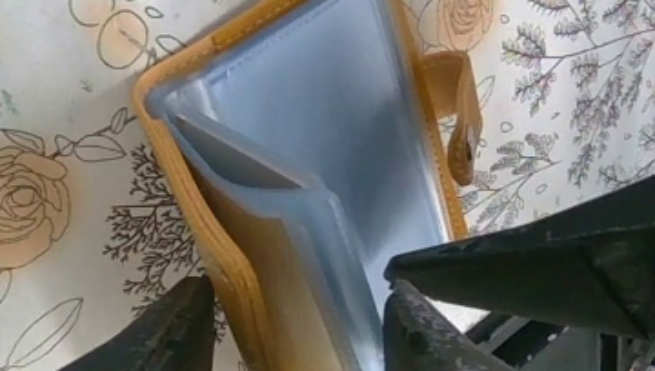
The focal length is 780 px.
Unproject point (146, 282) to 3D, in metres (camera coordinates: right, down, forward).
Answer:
(-0.043, 0.023, 0.185)

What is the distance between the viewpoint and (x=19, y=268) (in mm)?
162

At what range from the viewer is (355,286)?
13.1cm

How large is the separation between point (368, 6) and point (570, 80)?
0.117 m

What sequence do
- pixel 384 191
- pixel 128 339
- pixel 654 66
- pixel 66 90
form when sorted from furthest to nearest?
pixel 654 66
pixel 384 191
pixel 66 90
pixel 128 339

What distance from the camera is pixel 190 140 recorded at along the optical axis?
0.533ft

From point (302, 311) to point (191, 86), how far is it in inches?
2.46

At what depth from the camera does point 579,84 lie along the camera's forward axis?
0.962ft

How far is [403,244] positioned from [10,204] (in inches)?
4.51

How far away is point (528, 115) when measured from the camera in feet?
0.901

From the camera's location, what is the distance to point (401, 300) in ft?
0.426

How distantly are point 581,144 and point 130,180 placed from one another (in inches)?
7.54

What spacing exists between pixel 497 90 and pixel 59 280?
15.5 cm

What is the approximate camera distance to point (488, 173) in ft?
0.878

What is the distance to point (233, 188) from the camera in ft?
0.443

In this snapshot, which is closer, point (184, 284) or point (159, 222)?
point (184, 284)

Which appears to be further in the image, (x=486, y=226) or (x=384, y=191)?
(x=486, y=226)

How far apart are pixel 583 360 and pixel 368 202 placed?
0.587 feet

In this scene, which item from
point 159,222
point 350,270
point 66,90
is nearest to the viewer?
point 350,270

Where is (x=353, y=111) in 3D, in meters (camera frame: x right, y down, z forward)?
(0.007, -0.019, 0.203)

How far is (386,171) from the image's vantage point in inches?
8.55

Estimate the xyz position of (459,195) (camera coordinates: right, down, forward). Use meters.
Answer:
(0.041, 0.003, 0.246)

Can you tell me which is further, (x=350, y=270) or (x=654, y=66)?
(x=654, y=66)
